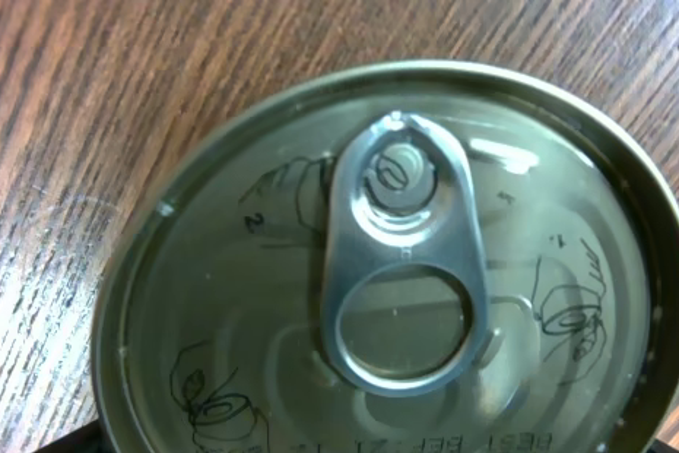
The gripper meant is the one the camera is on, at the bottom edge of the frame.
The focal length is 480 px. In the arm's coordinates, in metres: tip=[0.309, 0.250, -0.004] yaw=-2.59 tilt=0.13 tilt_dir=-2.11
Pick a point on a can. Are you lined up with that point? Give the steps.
Can: pixel (397, 313)
Spot straight below the gripper: (361, 435)
Gap right in the picture ≈ 0.004 m
Gap up in the picture ≈ 0.035 m
Picture right, in the arm's axes = (cos(yaw), sin(yaw)) = (cos(-2.59), sin(-2.59)) = (-0.852, -0.524)
Picture up, in the arm's axes = (-sin(yaw), cos(yaw)) = (0.524, -0.852)
Move = gap right * picture right + gap up * picture up = 0.004 * (-0.852, -0.524) + 0.035 * (0.524, -0.852) = (0.015, -0.032) m
Goal = tip + move = (0.309, 0.250) + (0.015, -0.032) = (0.324, 0.218) m
Length of the move = sqrt(0.015^2 + (-0.032)^2) = 0.035 m
Lined up (within 0.02 m)? 0.035 >= 0.02, so no
